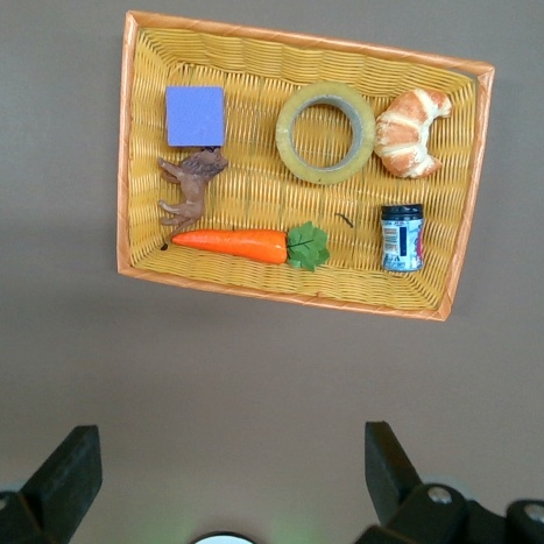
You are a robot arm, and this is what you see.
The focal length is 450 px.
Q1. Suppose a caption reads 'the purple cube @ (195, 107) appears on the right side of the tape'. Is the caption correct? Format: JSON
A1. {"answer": "no"}

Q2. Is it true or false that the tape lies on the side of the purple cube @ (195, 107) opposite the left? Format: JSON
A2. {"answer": "true"}

